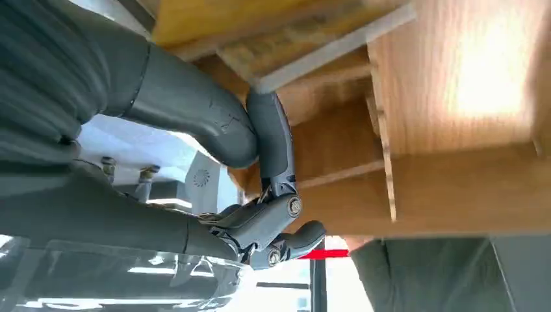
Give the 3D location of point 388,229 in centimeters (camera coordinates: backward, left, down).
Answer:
(-20.6, -8.3, 5.2)

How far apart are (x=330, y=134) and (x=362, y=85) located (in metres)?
0.038

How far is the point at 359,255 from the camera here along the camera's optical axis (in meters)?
0.779

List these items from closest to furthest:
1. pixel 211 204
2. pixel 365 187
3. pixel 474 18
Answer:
pixel 474 18, pixel 365 187, pixel 211 204

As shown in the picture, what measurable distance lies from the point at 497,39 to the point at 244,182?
174 millimetres

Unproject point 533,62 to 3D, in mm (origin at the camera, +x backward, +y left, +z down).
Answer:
(-156, -144, -53)

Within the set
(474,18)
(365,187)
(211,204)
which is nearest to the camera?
(474,18)

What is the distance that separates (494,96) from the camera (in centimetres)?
17.4

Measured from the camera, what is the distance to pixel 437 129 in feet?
0.650

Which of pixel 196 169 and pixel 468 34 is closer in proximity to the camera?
pixel 468 34

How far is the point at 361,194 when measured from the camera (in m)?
0.222

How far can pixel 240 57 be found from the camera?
11.2cm

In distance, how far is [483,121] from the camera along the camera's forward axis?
0.616 feet

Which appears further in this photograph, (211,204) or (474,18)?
(211,204)

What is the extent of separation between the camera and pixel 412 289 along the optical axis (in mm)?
705

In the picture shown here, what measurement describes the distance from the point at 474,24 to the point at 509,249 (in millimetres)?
191

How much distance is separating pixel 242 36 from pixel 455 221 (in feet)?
0.598

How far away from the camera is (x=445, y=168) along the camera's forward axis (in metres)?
0.206

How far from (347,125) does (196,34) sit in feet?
0.349

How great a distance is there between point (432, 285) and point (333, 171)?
0.686m

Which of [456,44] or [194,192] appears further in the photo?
[194,192]

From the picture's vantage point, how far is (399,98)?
0.185 metres

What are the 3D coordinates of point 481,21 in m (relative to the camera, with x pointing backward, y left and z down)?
(-0.144, -0.106, -0.071)
